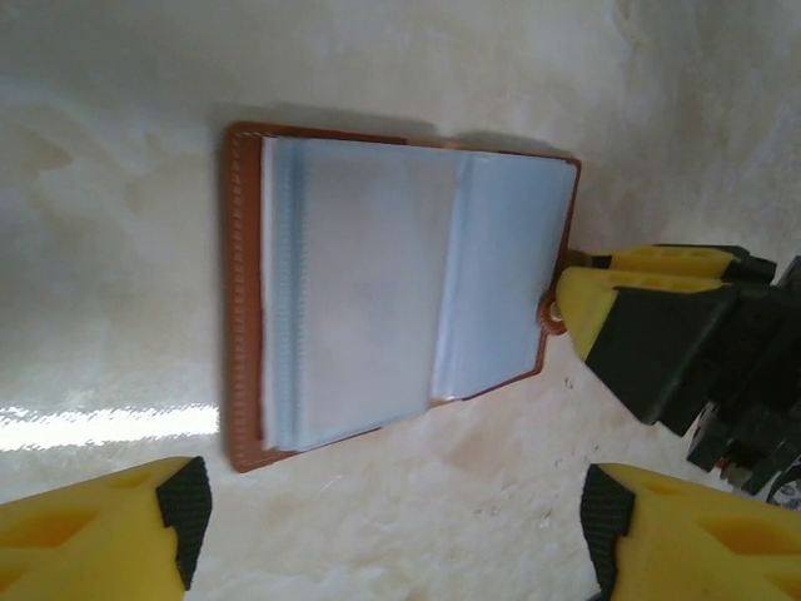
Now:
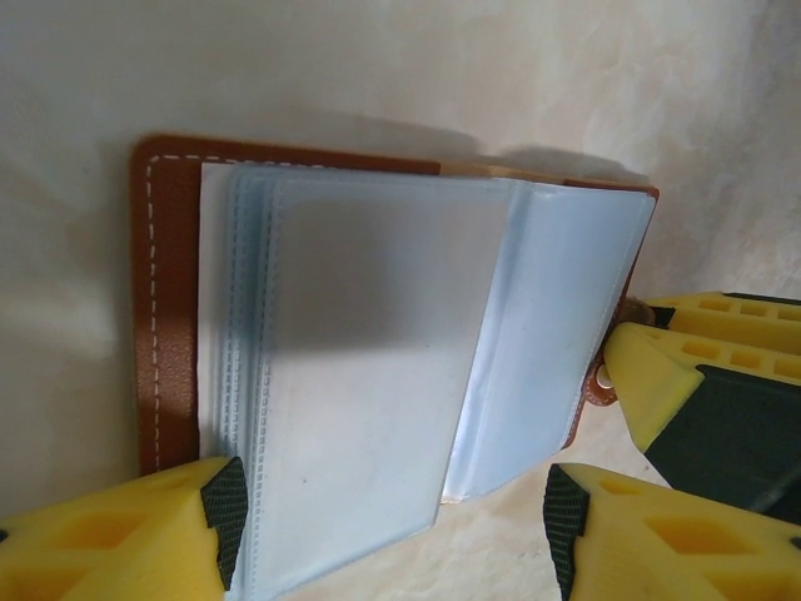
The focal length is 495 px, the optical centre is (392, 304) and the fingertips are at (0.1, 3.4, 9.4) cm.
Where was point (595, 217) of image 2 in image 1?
[525, 178]
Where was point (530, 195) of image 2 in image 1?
[472, 161]
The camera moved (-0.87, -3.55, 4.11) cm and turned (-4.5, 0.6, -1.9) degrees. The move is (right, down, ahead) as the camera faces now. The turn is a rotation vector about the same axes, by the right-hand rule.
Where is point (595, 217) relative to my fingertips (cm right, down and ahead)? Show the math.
Match in image 1: (525, 178)
Lens distortion: small
With the camera's turn undone = (525, 178) rotated by (4.5, -0.6, 1.9) degrees = (527, 141)
Disparity in y = 141 − 217 = -76 px
Pixels from centre = 141 − 304 = -163 px
Depth = (focal length × move down − pixels from centre × move ahead) ÷ disparity = (495 × (-3.55) − (-163) × 4.11) ÷ (-76) = (-1757.25 − (-669.93)) ÷ (-76) = -1087.32 ÷ (-76) = 14.3 cm
Right of the camera = (x − centre x) × depth ÷ focal length = (595 − 392) × 14.3 ÷ 495 = 5.9 cm
Down from the camera = (y − centre y) × depth ÷ focal length = (217 − 304) × 14.3 ÷ 495 = -2.5 cm
Offset = (right, down, depth) − fingertips = (5.9, -2.5, 14.3) − (0.1, 3.4, 9.4) = (5.8, -5.9, 4.9) cm
Is that point where the fingertips would close? no
